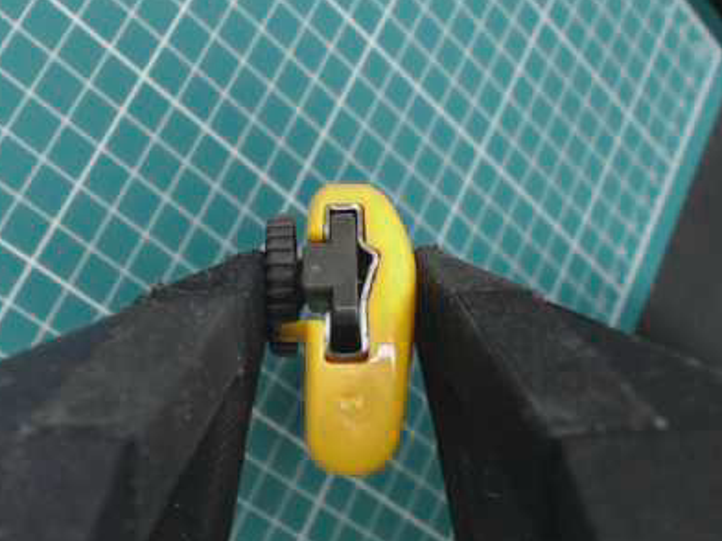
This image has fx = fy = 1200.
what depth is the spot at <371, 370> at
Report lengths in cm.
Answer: 13.7 cm
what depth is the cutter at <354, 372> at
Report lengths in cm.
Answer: 13.7 cm
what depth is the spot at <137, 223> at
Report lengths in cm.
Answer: 26.3 cm
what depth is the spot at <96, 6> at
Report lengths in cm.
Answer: 25.3 cm
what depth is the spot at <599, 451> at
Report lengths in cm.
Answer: 8.9 cm
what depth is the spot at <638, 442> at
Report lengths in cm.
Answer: 8.9 cm
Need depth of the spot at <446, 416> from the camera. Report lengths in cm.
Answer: 13.9 cm
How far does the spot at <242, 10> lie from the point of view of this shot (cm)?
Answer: 27.7 cm
